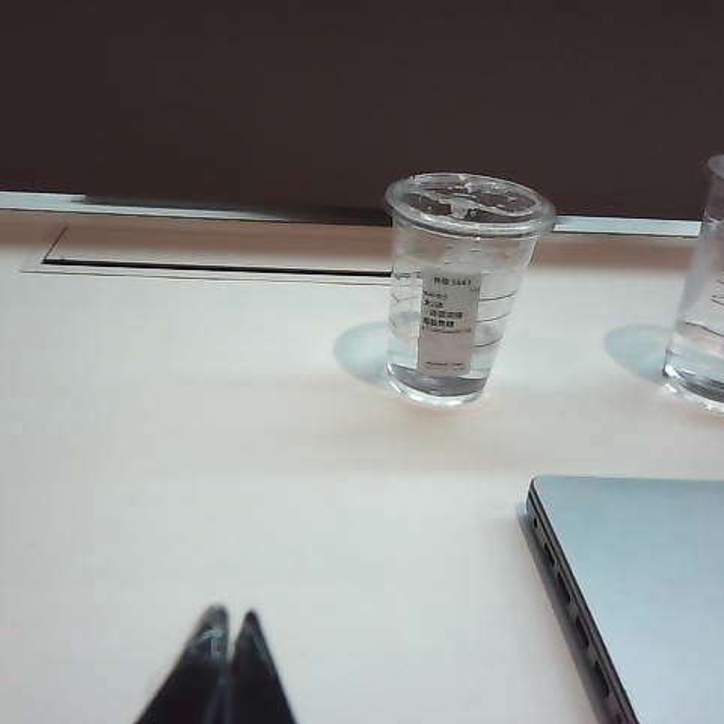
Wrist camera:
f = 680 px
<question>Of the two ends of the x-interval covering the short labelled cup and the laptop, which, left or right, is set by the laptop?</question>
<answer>Right</answer>
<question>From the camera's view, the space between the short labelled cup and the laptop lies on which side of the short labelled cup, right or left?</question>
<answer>Right</answer>
